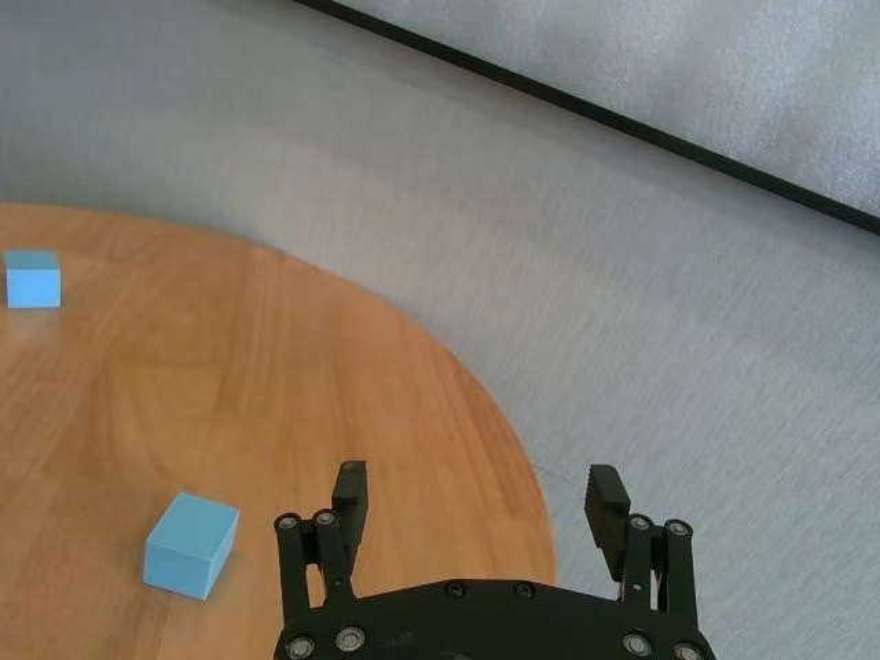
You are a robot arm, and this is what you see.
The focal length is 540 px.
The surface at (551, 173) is 182 mm above the table.
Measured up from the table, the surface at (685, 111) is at 267 mm.
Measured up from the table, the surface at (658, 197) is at 198 mm.
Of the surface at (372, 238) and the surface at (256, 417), the surface at (256, 417) is lower.
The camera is 253 mm above the table.
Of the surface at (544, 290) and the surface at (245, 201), the surface at (544, 290) is higher.
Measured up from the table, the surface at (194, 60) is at 154 mm.
